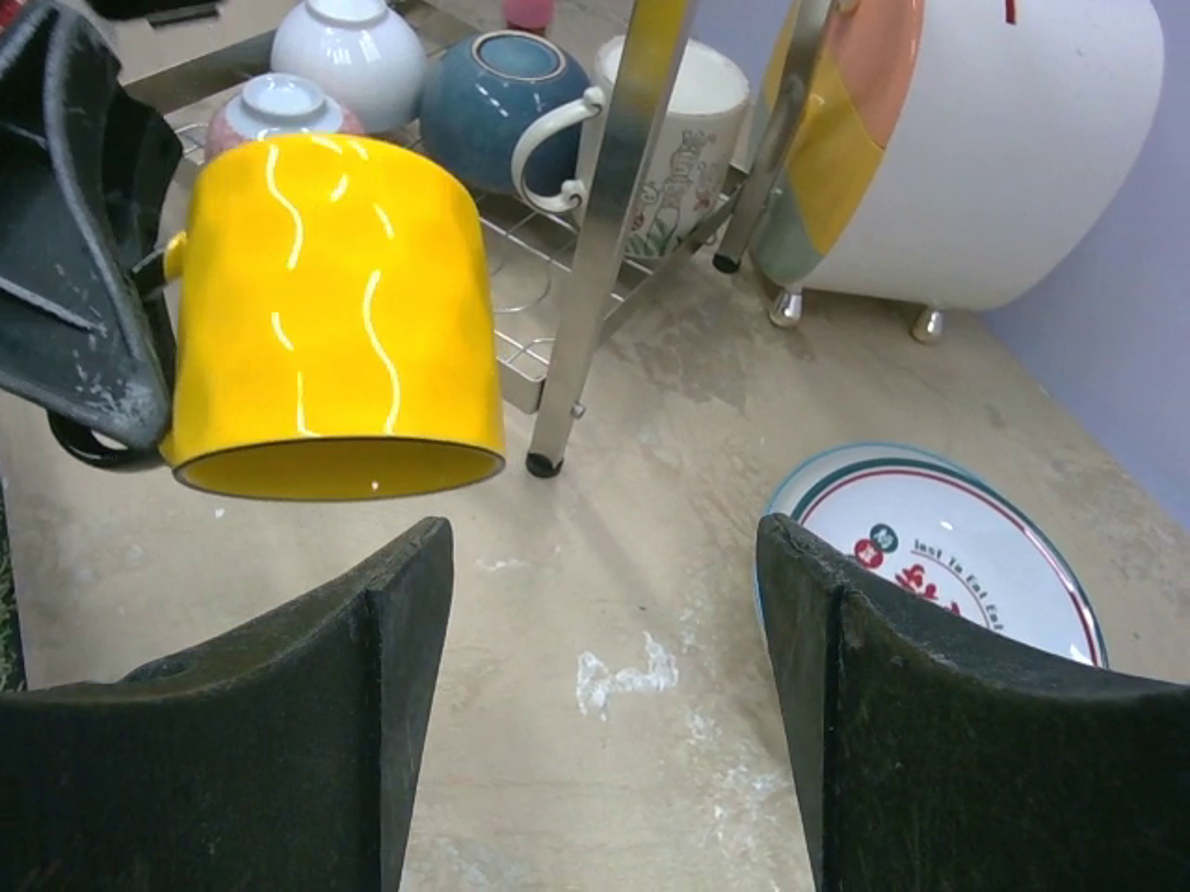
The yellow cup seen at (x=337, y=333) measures 7.8 centimeters across.
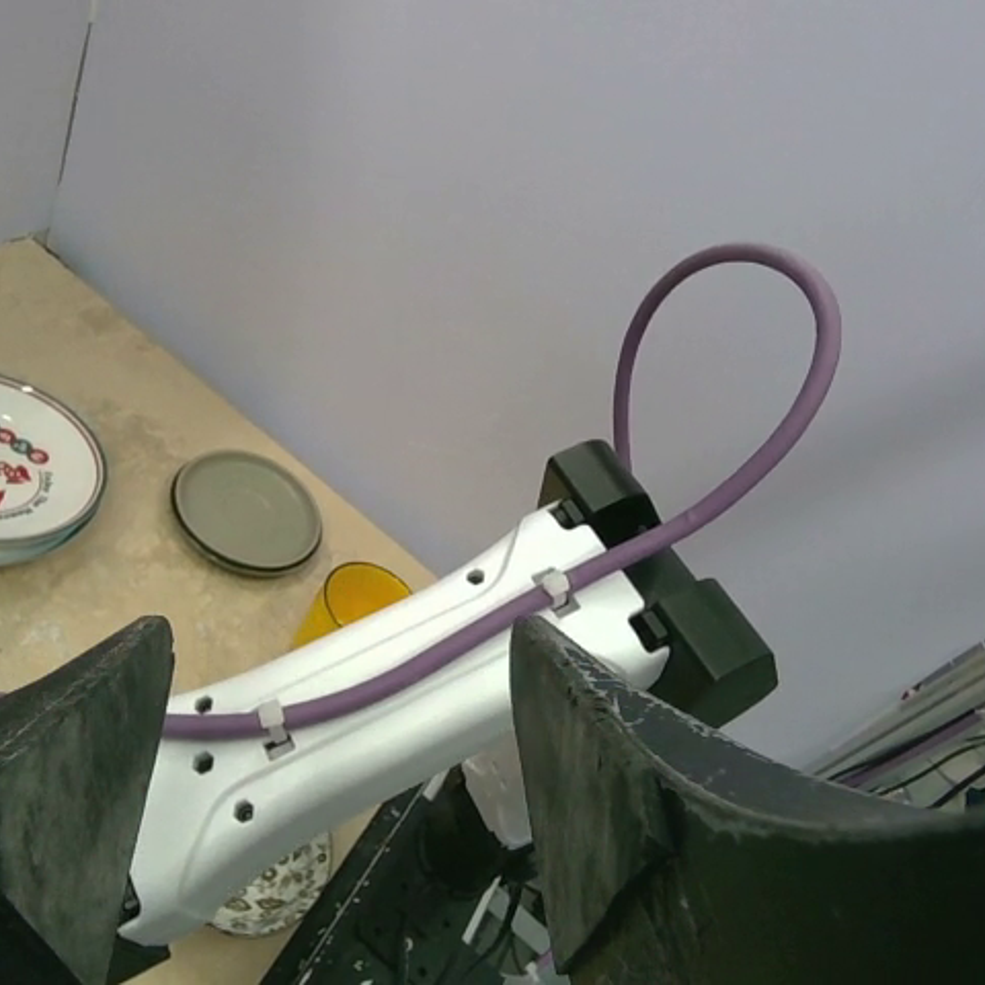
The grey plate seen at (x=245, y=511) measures 14.4 centimeters across.
